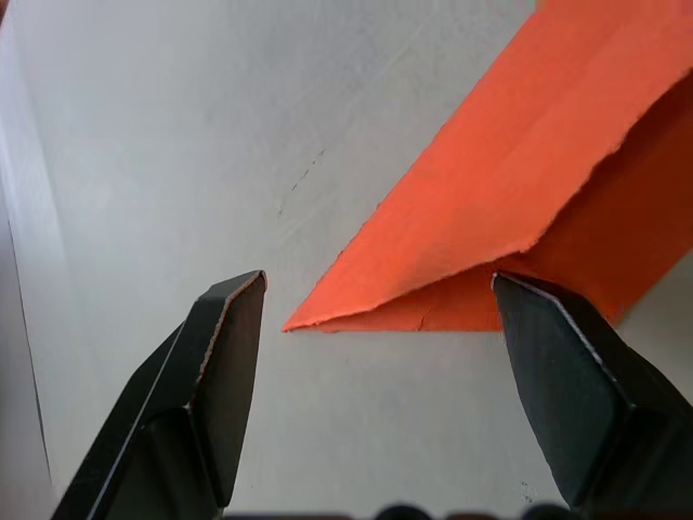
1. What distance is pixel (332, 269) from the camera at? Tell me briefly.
The distance from the camera to pixel (332, 269) is 147 millimeters.
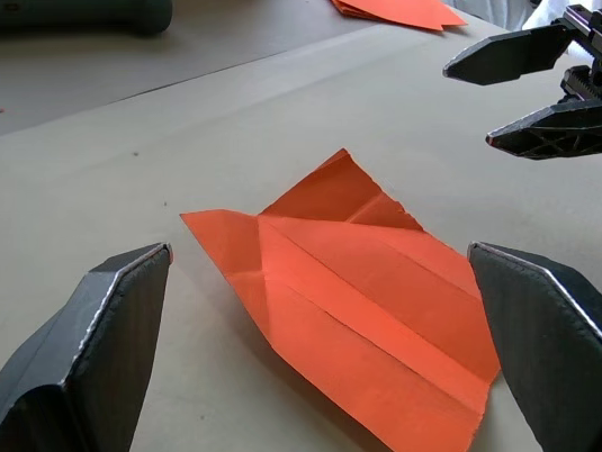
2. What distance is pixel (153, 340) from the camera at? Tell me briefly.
The distance from the camera to pixel (153, 340) is 90 millimeters.
